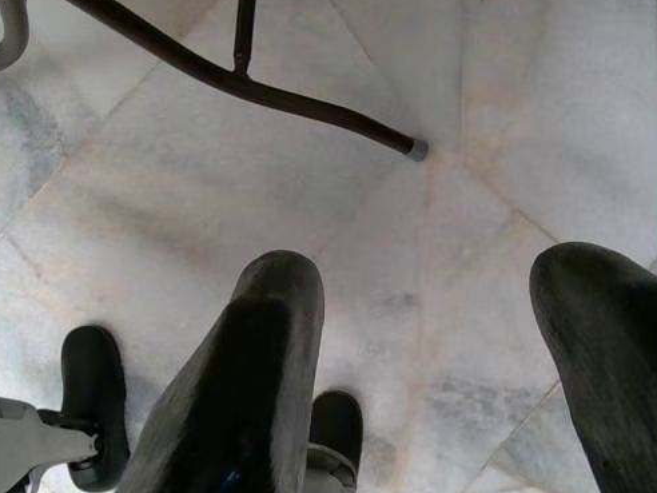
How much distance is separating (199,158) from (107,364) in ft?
0.889

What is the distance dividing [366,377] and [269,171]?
10.85 inches

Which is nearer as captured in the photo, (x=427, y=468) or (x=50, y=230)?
(x=427, y=468)

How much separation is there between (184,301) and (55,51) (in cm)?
36.7

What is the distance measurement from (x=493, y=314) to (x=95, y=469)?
1.602 ft

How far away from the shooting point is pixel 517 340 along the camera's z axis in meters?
0.626

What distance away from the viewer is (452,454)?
0.615 m

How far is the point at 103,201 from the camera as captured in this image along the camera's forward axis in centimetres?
68.2

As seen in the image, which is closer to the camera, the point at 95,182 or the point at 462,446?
the point at 462,446

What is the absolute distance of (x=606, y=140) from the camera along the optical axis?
25.68 inches

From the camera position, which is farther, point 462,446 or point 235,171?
point 235,171

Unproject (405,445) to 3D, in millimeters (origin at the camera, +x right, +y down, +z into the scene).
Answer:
(90, 232, 620)

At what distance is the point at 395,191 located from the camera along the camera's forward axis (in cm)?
65.9

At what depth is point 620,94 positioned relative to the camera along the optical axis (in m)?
0.659

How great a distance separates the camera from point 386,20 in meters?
0.688

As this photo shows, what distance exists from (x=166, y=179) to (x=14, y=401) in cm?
30.7

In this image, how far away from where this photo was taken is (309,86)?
2.240 feet

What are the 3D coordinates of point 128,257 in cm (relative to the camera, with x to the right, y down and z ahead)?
(-24.4, 1.4, 67.0)

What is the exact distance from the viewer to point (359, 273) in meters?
0.649

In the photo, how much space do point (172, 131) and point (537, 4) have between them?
486 mm

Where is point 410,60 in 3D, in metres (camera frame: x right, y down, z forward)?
(0.103, -0.232, 0.679)
